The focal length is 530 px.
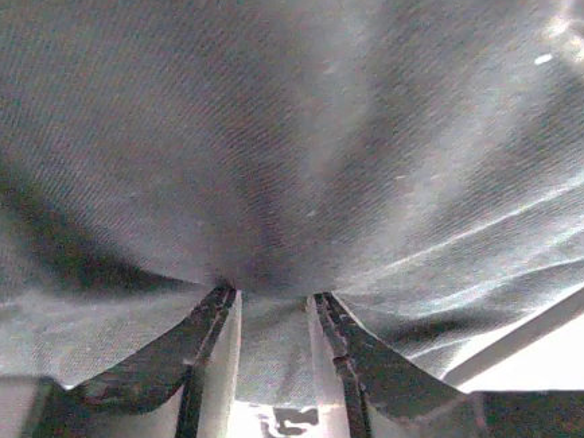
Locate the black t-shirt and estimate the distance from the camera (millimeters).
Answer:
(254,103), 108 millimeters

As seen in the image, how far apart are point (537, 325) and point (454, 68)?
0.547 feet

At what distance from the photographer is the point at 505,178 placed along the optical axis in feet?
0.450

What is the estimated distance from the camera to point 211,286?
151 mm

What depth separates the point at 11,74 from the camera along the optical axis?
3.74 inches

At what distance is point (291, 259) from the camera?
0.473 ft

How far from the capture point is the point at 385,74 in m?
0.109

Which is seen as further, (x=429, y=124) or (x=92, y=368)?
(x=92, y=368)

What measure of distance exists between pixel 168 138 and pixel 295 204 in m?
0.036

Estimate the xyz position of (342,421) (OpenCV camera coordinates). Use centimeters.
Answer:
(0.8, 3.1, 8.0)

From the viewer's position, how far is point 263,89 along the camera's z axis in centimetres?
10.6

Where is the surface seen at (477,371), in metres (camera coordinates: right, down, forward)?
(0.089, 0.073, 0.252)

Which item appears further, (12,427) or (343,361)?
(343,361)

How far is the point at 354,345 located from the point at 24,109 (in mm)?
77

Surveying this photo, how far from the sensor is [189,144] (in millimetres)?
113

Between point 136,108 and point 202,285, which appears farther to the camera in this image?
point 202,285

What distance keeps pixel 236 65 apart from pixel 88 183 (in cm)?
4.3

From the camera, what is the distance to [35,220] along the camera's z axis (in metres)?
0.122
